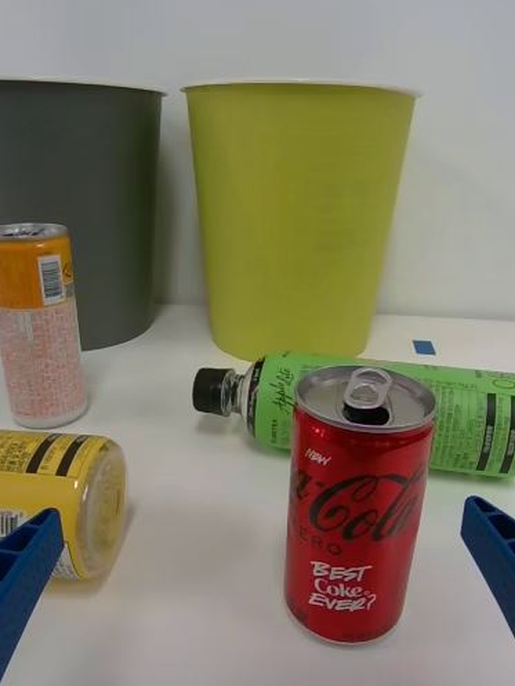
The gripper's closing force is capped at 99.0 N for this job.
Query: What depth would a depth sensor at the camera report for the green-label bottle at column 465, row 418? [metres] Just the number.
Result: 0.304
Query: camera to the point at column 373, row 286 distance pls
[metres] Just the number.
Result: 0.500
Query: How much distance lies between the point at column 24, row 120 and the yellow-label bottle at column 25, row 498, point to point? [metres] Just the number.
Result: 0.317
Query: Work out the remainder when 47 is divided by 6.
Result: The remainder is 5, since 6 times 7 is 42.
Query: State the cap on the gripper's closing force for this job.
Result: 99.0 N
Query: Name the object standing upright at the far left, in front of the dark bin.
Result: An orange and white can
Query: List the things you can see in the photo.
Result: There are two bins, two upright cans, and two bottle-like containers lying on their sides on a white surface.
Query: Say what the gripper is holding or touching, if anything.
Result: The gripper is not holding or touching anything.
